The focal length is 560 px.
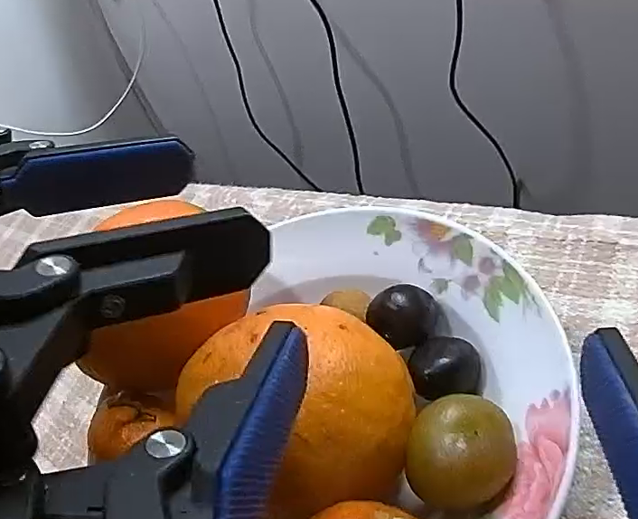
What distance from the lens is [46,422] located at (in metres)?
0.265

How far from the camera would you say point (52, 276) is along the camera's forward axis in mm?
91

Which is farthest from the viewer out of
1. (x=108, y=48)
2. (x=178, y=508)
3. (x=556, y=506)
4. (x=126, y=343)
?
(x=108, y=48)

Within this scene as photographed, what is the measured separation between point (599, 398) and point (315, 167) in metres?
0.509

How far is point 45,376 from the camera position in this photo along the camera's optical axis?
0.083m

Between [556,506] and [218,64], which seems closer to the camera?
[556,506]

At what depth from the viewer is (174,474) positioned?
0.249 feet

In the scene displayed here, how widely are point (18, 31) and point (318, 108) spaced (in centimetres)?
34.1

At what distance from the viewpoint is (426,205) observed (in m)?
0.272

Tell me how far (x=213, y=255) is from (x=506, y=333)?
0.105m

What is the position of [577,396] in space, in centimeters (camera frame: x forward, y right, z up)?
(14.2, 7.1, -4.0)

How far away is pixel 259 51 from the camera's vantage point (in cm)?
49.4

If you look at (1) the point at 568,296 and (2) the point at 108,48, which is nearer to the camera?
(1) the point at 568,296

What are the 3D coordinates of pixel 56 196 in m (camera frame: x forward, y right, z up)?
(0.141, -0.073, 0.015)

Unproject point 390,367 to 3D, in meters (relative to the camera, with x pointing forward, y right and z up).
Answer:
(0.157, 0.020, -0.031)

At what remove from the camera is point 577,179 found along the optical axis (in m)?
0.425

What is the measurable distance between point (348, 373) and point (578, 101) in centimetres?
32.1

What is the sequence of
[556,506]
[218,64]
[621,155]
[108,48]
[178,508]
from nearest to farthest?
1. [178,508]
2. [556,506]
3. [621,155]
4. [218,64]
5. [108,48]

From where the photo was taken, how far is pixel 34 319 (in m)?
0.087

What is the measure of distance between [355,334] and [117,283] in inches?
3.16

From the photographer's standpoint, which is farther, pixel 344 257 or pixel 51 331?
pixel 344 257

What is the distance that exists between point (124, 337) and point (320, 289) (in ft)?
0.284

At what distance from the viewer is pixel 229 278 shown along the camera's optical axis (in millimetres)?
121
